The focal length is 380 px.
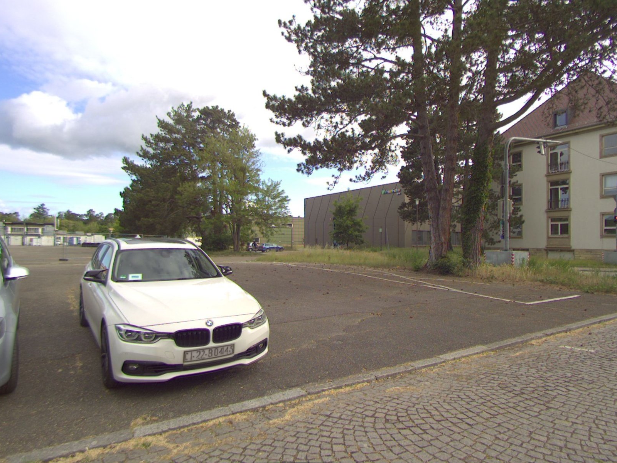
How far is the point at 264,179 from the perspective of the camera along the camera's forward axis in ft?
140

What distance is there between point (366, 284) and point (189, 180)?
33205 millimetres

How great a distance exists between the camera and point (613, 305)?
30.4ft

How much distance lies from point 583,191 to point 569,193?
1149mm

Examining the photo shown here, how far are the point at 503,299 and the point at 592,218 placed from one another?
110 ft

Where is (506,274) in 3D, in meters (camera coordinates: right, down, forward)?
(7.31, 1.52, 14.14)

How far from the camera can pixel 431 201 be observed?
16.6 m

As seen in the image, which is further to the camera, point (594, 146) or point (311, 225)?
point (311, 225)

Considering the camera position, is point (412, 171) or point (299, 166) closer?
point (299, 166)

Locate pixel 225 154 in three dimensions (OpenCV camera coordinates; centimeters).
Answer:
(-908, -797, 4097)

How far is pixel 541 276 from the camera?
13038 mm

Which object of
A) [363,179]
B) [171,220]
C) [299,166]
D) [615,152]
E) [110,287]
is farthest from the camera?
[171,220]

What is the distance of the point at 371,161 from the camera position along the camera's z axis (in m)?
13.9

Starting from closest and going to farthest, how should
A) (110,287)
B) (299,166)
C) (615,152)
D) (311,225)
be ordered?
(110,287) → (299,166) → (615,152) → (311,225)

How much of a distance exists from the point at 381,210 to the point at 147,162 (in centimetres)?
3409

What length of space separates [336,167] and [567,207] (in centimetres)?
3422

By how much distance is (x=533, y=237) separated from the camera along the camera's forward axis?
40.0 m

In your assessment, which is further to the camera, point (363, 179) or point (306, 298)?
point (363, 179)

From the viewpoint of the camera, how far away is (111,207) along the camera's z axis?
233 feet

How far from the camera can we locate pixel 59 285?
9952 millimetres

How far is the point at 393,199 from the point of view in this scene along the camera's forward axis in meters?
56.9

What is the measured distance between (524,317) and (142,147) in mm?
47868

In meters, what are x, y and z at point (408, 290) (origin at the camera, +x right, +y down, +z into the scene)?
(2.84, 1.62, 10.86)
